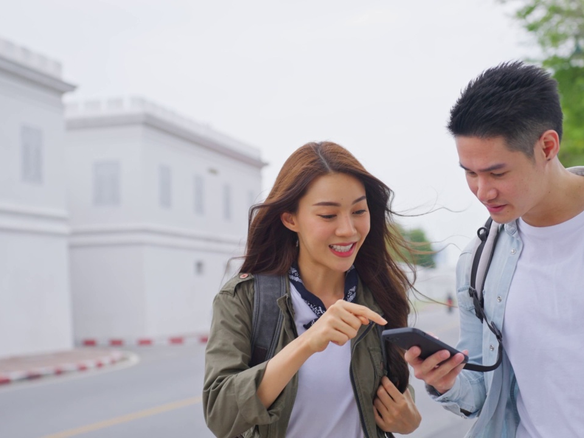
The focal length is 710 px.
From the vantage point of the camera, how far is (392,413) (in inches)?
94.9

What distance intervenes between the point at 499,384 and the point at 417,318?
2.58 ft

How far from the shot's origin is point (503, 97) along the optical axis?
2241 millimetres

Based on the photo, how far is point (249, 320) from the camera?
2.41 metres

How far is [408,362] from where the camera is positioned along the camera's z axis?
228 cm

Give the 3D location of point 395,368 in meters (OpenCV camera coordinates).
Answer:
(0.37, 0.54, 2.55)

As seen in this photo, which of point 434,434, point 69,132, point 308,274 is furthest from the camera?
point 69,132

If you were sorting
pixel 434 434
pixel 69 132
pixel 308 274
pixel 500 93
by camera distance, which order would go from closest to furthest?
1. pixel 500 93
2. pixel 308 274
3. pixel 434 434
4. pixel 69 132

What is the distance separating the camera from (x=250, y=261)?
8.78ft

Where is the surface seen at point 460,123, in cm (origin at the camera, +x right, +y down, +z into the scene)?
(55, -31, 230)

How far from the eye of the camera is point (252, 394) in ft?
7.03

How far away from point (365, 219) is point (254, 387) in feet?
2.49

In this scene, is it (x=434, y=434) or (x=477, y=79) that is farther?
(x=434, y=434)

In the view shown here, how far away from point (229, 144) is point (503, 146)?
29.1 metres

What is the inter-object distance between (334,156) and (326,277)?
45cm

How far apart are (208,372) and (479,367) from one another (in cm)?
89

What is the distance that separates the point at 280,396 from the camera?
2.26 metres

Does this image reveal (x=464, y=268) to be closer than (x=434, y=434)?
Yes

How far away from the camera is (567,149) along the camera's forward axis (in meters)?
17.7

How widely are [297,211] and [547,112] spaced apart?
0.94 meters

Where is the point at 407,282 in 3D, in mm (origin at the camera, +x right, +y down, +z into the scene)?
(463, 254, 2811)

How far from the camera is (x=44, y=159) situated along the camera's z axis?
1976 cm
